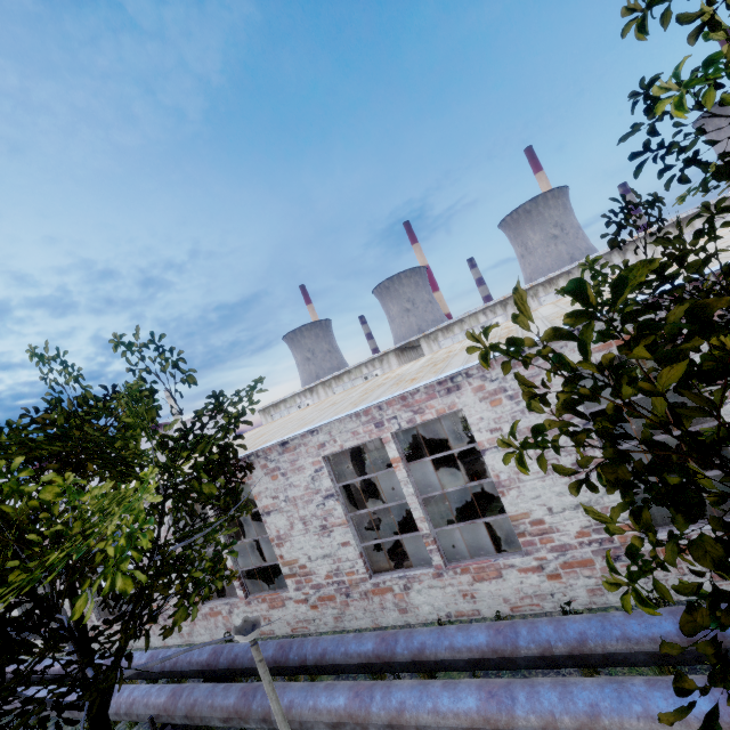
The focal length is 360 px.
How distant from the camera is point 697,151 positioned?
3066mm

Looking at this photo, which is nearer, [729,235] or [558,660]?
[558,660]

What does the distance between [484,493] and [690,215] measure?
23053mm

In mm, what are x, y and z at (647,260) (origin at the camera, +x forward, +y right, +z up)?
(936, 724, 268)

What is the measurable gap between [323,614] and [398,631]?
13.1 ft

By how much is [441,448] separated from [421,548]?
8.96 meters

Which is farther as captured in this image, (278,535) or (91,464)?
(278,535)

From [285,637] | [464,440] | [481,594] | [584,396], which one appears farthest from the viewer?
[464,440]

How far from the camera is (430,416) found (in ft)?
25.5

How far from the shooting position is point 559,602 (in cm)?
706

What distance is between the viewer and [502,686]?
14.9 feet

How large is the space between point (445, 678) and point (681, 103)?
8.51 meters

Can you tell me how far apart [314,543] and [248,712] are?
354cm

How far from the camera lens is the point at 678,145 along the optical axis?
121 inches

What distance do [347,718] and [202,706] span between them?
3.24m

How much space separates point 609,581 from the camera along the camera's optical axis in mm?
1825

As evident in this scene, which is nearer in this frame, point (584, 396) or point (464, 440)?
point (584, 396)

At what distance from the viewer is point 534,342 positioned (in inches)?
53.2

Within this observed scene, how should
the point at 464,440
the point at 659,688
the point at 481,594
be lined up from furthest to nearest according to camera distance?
the point at 464,440
the point at 481,594
the point at 659,688

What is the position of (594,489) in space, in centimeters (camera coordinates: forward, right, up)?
(177, 112, -61)

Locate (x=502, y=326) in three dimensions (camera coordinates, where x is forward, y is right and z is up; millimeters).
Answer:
(11367, 4280, 1190)

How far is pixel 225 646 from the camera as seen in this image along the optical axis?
8148 mm

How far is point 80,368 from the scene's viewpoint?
5598mm
